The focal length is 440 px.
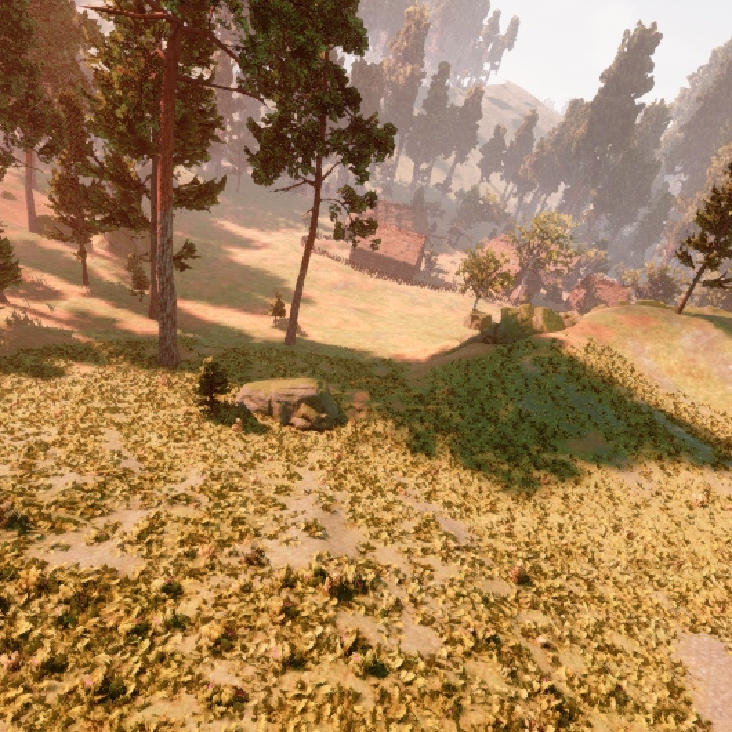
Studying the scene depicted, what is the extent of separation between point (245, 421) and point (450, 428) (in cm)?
1224

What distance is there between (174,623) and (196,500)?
5.85 m

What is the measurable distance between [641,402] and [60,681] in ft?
105

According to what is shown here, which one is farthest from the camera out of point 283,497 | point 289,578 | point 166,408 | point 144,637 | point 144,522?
point 166,408

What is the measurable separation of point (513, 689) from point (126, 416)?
70.9ft

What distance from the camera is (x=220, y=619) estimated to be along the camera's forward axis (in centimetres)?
1014

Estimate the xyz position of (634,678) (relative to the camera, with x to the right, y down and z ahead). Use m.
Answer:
(7.22, 8.42, 11.17)

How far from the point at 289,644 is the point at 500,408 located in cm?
2219

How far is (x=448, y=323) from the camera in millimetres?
59359

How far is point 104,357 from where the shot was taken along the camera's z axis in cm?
3226

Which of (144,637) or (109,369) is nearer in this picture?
(144,637)

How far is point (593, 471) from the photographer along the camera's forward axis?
23.0 m

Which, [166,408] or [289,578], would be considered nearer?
[289,578]

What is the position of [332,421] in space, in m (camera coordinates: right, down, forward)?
(-2.06, 3.54, 27.22)

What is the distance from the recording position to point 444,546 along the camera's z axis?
1559 centimetres

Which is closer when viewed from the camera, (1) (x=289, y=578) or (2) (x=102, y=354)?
(1) (x=289, y=578)

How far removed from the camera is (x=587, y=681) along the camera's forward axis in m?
10.7

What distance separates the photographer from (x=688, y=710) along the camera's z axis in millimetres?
10517

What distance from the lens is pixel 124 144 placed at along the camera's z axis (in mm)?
32126

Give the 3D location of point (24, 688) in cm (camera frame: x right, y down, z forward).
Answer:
(-606, 574, 775)

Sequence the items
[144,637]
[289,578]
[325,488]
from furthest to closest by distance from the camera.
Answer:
[325,488]
[289,578]
[144,637]

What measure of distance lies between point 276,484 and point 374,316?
40639 mm

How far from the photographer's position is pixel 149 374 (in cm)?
2989
